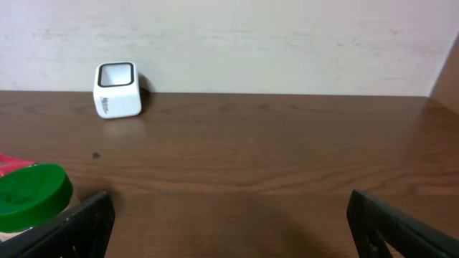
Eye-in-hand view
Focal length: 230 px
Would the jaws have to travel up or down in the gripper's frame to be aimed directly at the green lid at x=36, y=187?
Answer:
Down.
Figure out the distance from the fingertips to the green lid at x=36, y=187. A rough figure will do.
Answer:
209 mm.
